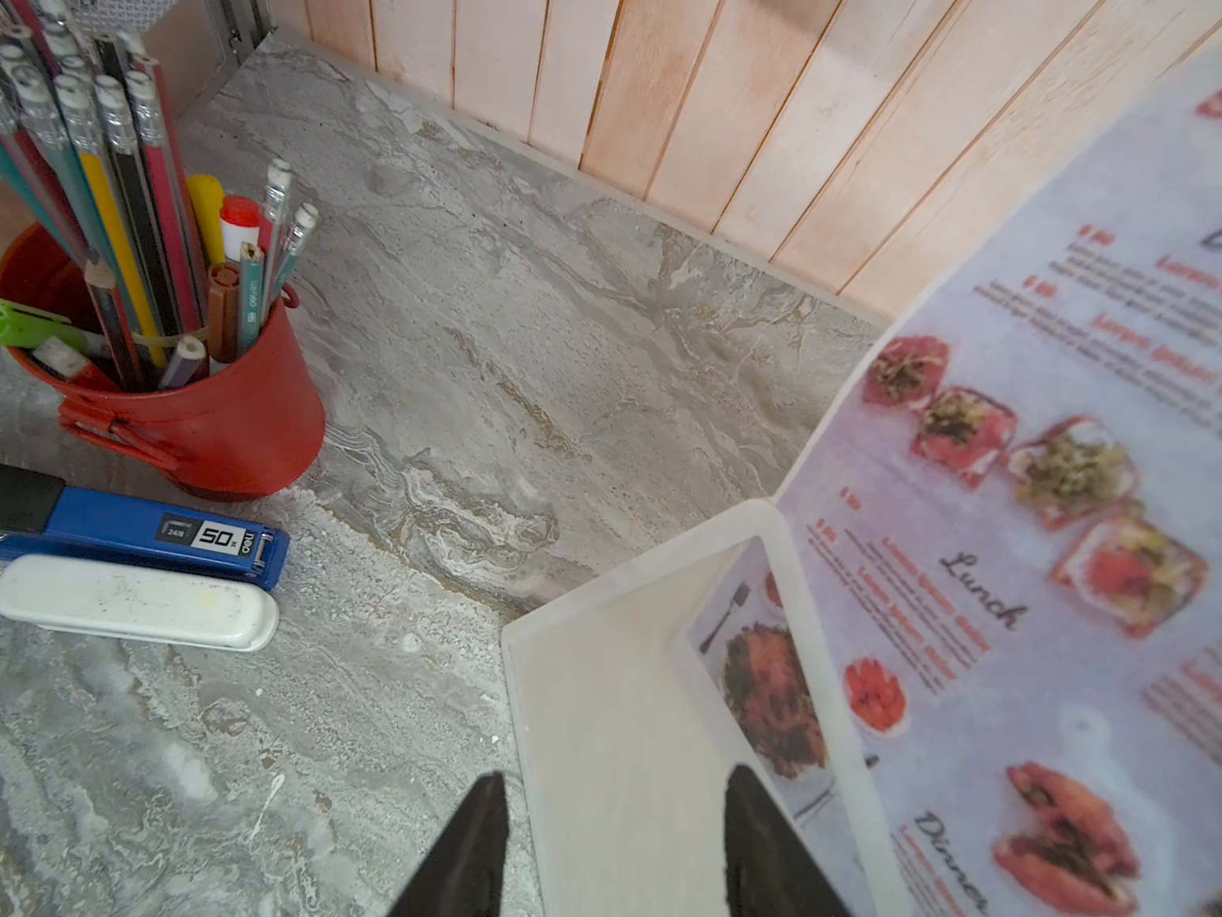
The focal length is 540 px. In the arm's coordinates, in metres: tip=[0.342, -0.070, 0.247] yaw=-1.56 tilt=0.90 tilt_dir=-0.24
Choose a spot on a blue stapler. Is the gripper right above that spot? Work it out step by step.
Blue stapler: pixel (5, 512)
Where the gripper would land: (495, 745)
Error right in the picture ~ -0.222 m
Error up in the picture ~ 0.091 m
Picture right, in the arm's axes = (cos(yaw), sin(yaw)) = (cos(-1.56), sin(-1.56)) = (0.011, -1.000)
Picture up, in the arm's axes = (-sin(yaw), cos(yaw)) = (1.000, 0.011)
Move = error right * picture right + error up * picture up = -0.222 * (0.011, -1.000) + 0.091 * (1.000, 0.011) = (0.089, 0.223) m
Target = tip + move = (0.342, -0.070) + (0.089, 0.223) = (0.431, 0.153) m
Length of the move = sqrt(0.089**2 + 0.223**2) = 0.240 m
Lined up (within 0.02 m)? 0.240 >= 0.02, so no
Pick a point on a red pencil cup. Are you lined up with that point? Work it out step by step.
Red pencil cup: pixel (233, 432)
Where the gripper would land: (495, 745)
Error right in the picture ~ -0.137 m
Error up in the picture ~ 0.128 m
Picture right, in the arm's axes = (cos(yaw), sin(yaw)) = (cos(-1.56), sin(-1.56)) = (0.011, -1.000)
Picture up, in the arm's axes = (-sin(yaw), cos(yaw)) = (1.000, 0.011)
Move = error right * picture right + error up * picture up = -0.137 * (0.011, -1.000) + 0.128 * (1.000, 0.011) = (0.126, 0.138) m
Target = tip + move = (0.342, -0.070) + (0.126, 0.138) = (0.468, 0.068) m
Length of the move = sqrt(0.126**2 + 0.138**2) = 0.187 m
Lined up (within 0.02 m)? 0.187 >= 0.02, so no
